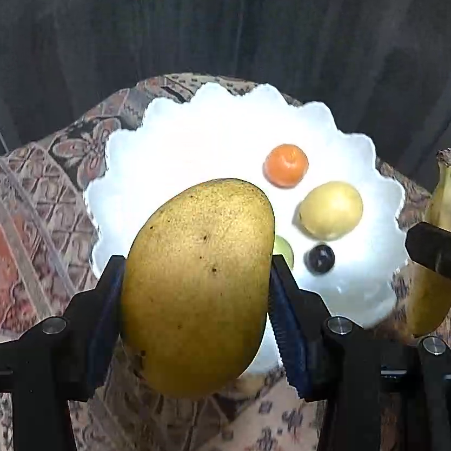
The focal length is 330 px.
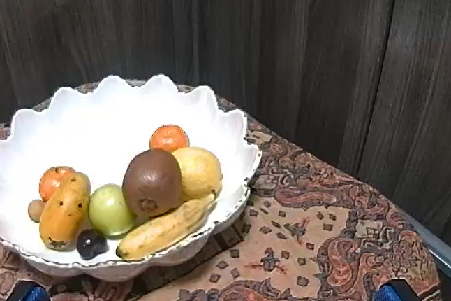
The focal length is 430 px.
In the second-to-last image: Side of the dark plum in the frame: right.
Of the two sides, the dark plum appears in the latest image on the left.
